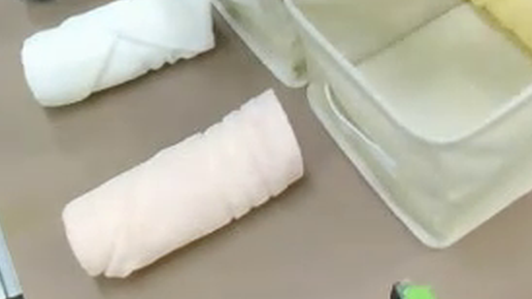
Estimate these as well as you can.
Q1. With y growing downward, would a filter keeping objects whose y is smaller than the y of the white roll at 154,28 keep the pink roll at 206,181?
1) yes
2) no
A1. 2)

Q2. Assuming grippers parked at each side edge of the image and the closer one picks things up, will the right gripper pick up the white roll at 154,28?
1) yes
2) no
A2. 2)

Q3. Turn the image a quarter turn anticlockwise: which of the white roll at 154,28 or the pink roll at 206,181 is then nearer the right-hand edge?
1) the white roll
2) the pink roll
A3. 2)

